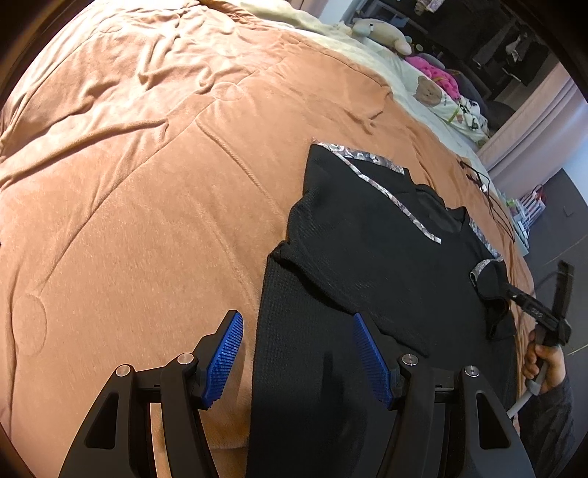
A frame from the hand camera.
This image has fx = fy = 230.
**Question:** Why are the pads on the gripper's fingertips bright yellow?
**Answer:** The fingertip pads are actually blue, not yellow.

**Question:** Say which is more distant from the camera: the surface at [393, 268] or the rust-orange quilted bedspread @ [128, 183]. Reply in plain English.
**Answer:** Comparing the surface at [393, 268] with the rust-orange quilted bedspread @ [128, 183], the object at greater depth is the surface at [393, 268].

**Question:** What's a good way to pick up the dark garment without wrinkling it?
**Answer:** Hold it gently by both shoulders and lift it slowly so the fabric hangs straight.

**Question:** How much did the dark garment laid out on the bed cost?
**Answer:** Can't tell from the photo.

**Question:** Is the surface at [352, 355] or is the surface at [416, 224] the farther one from the camera? Reply in plain English.
**Answer:** Of the surface at [352, 355] and the surface at [416, 224], the more remote from the camera is the surface at [416, 224].

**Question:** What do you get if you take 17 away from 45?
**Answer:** Taking 17 away from 45 leaves 28.

